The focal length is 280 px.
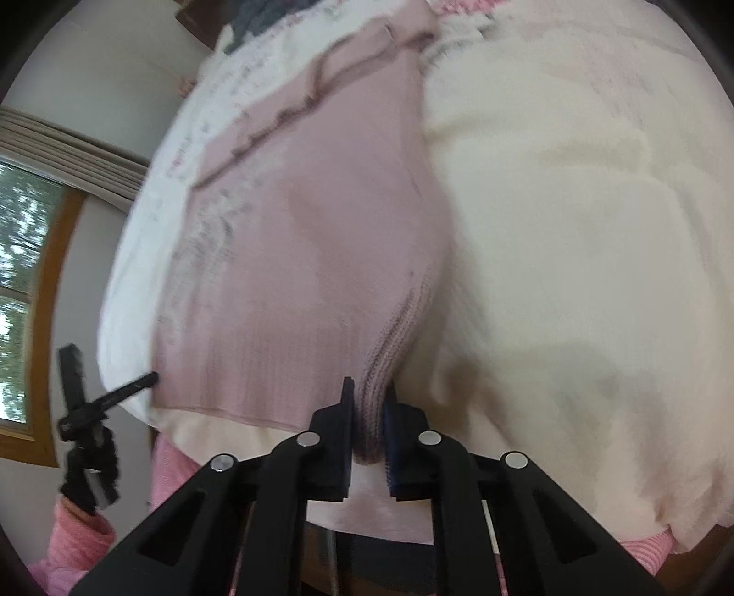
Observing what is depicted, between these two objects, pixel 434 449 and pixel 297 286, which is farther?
pixel 297 286

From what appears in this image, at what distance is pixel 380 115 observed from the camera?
190 mm

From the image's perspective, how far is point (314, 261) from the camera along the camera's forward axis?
0.194m

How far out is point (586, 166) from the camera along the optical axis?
104 mm

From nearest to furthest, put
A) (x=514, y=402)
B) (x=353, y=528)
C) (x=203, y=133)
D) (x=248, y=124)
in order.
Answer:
(x=514, y=402), (x=353, y=528), (x=248, y=124), (x=203, y=133)

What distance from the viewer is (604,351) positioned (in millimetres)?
93

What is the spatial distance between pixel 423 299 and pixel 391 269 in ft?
0.101

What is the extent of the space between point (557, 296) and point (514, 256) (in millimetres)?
29

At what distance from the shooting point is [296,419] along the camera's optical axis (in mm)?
179

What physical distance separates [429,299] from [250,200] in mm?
236

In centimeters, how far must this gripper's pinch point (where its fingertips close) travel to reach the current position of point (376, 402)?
2.1

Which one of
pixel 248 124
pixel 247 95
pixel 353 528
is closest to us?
pixel 353 528

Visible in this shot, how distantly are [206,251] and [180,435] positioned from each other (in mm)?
244

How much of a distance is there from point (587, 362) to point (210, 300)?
12.63 inches

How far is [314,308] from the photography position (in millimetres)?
185

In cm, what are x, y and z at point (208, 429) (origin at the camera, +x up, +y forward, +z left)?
(-12.5, 24.6, 16.9)

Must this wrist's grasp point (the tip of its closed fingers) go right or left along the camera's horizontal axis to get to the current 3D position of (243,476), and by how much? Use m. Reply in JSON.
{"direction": "left", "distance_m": 0.036}

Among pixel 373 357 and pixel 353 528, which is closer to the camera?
pixel 373 357

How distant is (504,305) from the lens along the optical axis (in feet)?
0.405

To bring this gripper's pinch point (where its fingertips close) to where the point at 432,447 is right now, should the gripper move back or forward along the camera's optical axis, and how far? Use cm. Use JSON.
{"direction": "back", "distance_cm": 5.8}

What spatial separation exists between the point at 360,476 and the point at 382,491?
0.017 metres

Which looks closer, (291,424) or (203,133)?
(291,424)

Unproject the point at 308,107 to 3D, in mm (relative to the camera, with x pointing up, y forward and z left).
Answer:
(250, 272, 73)

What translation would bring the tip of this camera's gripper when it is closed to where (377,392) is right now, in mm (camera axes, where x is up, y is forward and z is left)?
(4, -19, -3)

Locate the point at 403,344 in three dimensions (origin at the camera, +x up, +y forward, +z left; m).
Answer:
(-0.014, 0.125, -0.016)

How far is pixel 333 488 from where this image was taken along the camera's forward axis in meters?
0.064

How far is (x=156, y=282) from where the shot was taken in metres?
0.397
